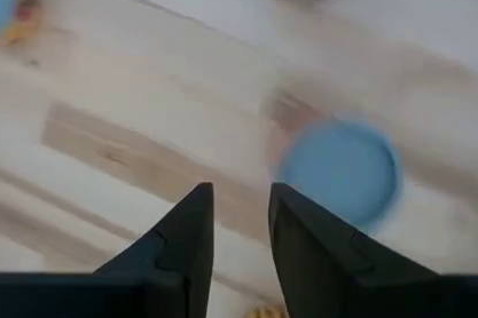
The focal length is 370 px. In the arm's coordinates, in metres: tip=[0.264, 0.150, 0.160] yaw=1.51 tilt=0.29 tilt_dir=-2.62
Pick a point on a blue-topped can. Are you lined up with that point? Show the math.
Blue-topped can: at (341, 171)
Where the gripper would land: (260, 132)
Error right in the image ≈ 0.047 m
Error up in the image ≈ -0.013 m
Image right, in the arm's axes = (cos(yaw), sin(yaw)) = (cos(1.51), sin(1.51)) = (0.061, 0.998)
Image up, in the arm's axes = (-sin(yaw), cos(yaw)) = (-0.998, 0.061)
Move = error right × image right + error up × image up = 0.047 × (0.061, 0.998) + (-0.013) × (-0.998, 0.061) = (0.016, 0.046) m
New position = tip + move = (0.264, 0.150) + (0.016, 0.046) = (0.280, 0.196) m
Length of the move = √(0.016² + 0.046²) = 0.049 m
Lined up (within 0.02 m)? 0.049 ≥ 0.02, so no
